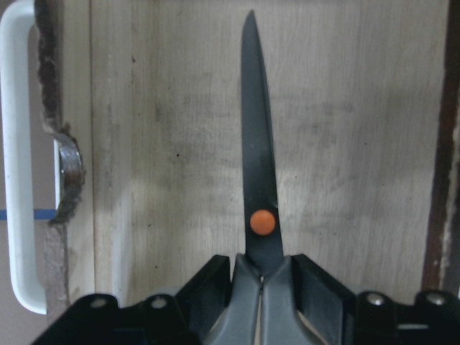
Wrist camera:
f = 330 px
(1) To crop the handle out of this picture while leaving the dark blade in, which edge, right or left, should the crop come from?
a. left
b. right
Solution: a
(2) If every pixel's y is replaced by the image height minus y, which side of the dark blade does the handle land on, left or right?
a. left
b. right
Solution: a
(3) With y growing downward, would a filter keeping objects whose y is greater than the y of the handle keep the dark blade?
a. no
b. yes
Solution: b
